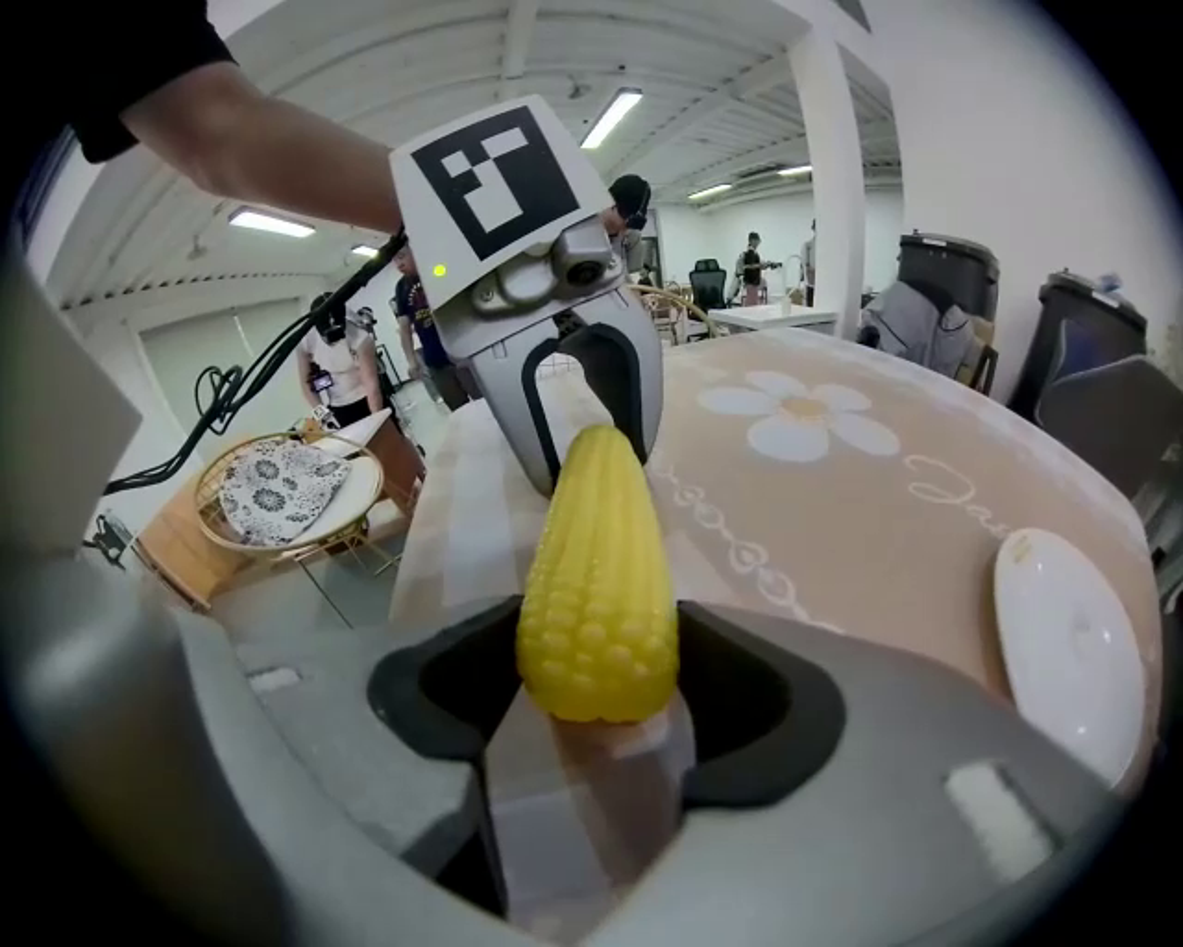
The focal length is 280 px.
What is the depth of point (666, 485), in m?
0.173
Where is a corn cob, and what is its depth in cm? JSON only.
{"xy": [597, 629], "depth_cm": 6.9}
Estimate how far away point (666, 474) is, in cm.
18.2
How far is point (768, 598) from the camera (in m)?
0.104
